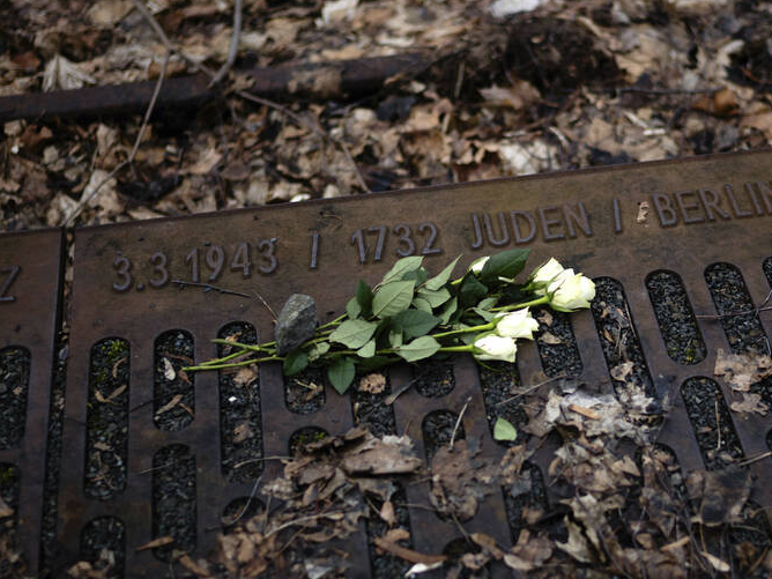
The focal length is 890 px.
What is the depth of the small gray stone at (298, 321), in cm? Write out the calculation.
Edges: (309, 295), (281, 356)
Real size ~ 14.8 cm
Size in the image = sqrt((309 - 281)**2 + (356 - 295)**2) = 67 px
Distance = focal length * real size / size in the image = 890 * 14.8 / 67 = 196.6 cm
